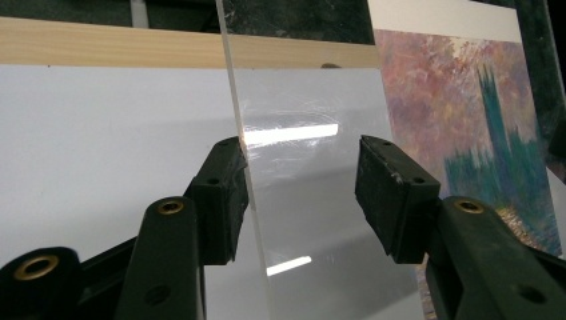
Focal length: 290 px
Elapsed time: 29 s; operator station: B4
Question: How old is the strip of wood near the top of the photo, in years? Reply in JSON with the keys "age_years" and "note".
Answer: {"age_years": null, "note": "The age of the wood can't be told from the photo."}

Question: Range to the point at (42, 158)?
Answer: roughly 8.3 in

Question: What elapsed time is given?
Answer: 29 s

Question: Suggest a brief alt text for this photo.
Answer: Black gripper over clear panel and painting

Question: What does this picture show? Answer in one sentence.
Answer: Two black gripper fingers reach over a clear, scratched panel lying on a white surface, with a painting or print of a blue-green tower against a pinkish sky on the right.

